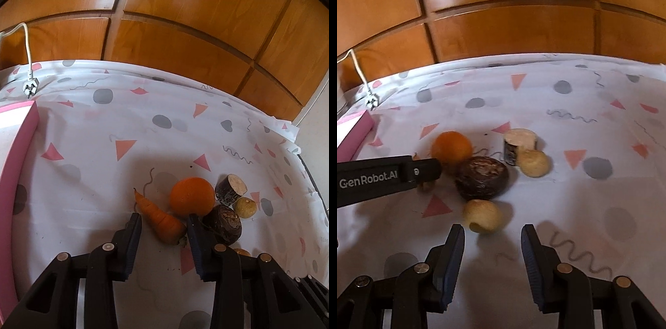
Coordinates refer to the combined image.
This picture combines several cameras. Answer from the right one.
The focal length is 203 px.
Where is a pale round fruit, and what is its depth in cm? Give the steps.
Pixel: (484, 214)
Edge pixels: (463, 216), (502, 216)
Apparent size = 502 - 463 = 39 px
Actual size ≈ 2.8 cm
Distance = focal length · actual size / apparent size = 203 · 2.8 / 39 = 14.6 cm
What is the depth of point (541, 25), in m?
0.34
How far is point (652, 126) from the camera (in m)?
0.21
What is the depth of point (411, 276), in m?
0.07
